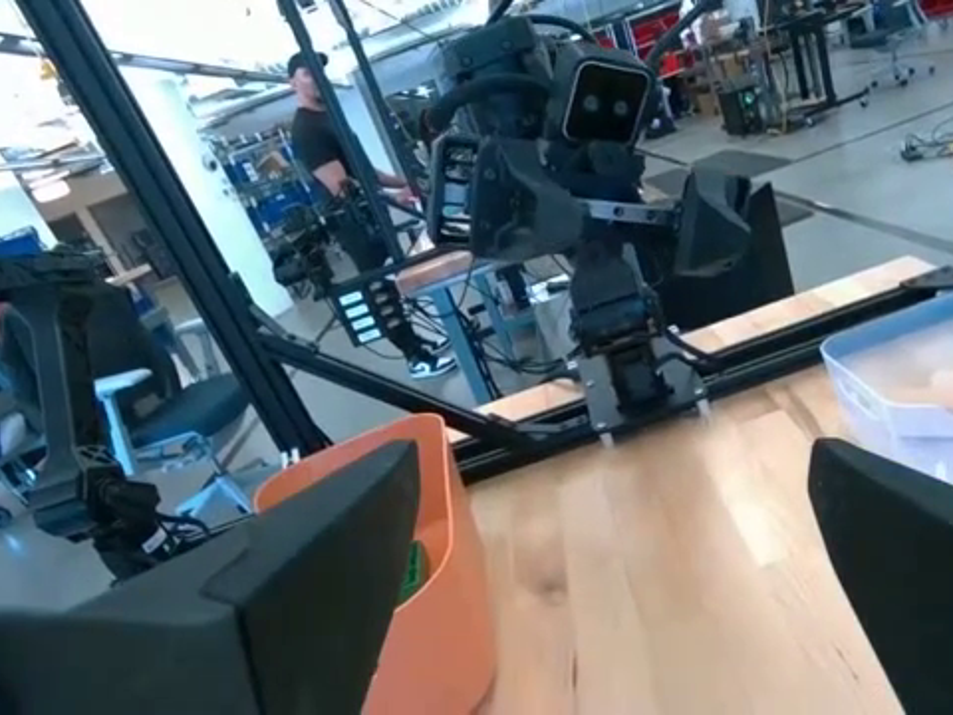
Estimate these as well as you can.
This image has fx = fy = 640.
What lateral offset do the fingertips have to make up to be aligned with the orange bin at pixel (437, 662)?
Left 8.7 cm.
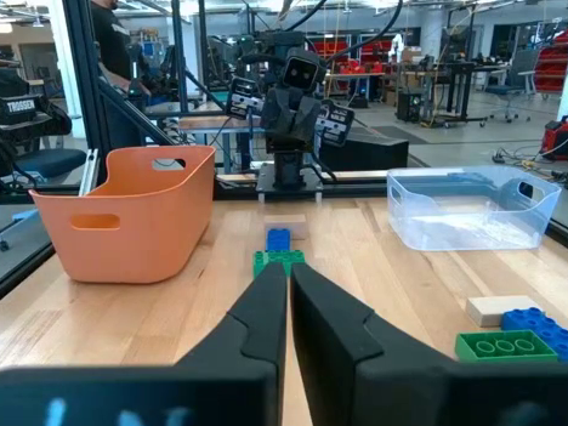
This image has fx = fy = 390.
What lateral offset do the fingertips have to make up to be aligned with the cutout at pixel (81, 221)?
Left 20.7 cm.
